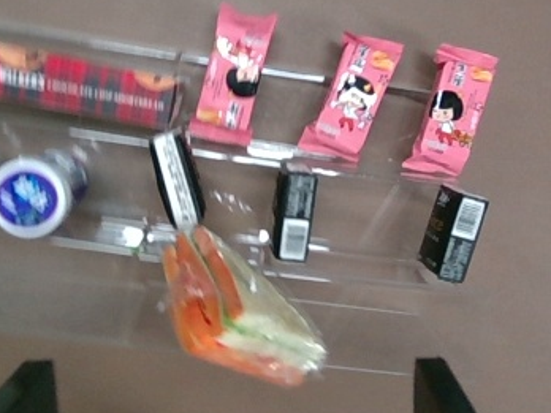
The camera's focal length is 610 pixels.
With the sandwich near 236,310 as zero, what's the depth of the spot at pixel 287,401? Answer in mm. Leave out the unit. 281
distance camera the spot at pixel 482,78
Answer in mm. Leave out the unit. 557
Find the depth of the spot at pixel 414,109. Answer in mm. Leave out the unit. 624
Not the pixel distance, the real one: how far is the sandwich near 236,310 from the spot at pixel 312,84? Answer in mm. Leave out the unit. 299
